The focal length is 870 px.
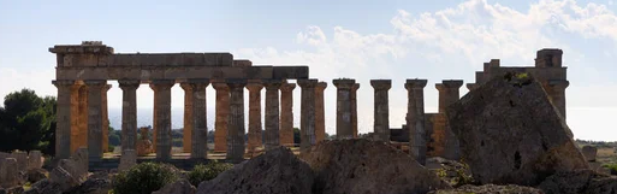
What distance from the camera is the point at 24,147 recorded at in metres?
56.4

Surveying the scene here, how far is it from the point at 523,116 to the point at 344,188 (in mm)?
2946

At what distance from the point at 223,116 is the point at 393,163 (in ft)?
120

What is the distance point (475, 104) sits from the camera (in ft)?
44.6

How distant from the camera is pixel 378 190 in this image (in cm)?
1222

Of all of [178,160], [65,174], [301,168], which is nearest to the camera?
[301,168]

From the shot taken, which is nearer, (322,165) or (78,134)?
(322,165)

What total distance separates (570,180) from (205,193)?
5223mm

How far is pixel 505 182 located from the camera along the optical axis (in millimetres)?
12923

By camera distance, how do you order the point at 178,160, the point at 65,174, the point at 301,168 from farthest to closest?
1. the point at 178,160
2. the point at 65,174
3. the point at 301,168

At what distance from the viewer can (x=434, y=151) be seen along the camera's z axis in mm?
47017

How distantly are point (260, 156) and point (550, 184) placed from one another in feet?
13.7

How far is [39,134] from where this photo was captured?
2273 inches

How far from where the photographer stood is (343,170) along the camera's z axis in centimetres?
1261

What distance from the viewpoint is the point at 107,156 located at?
150 feet

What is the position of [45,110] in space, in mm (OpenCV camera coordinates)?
(-18399, 926, 61441)

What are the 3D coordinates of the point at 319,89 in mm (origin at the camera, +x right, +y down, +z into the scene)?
(611, -406, 49283)

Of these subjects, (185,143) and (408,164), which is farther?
(185,143)

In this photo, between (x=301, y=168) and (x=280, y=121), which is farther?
(x=280, y=121)

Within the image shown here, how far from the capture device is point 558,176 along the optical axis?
12552 mm

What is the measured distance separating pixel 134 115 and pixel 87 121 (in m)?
2.70

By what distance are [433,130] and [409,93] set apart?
14.6 feet

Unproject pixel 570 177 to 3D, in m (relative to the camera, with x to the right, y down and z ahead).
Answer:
(3.74, 1.15, 12.41)
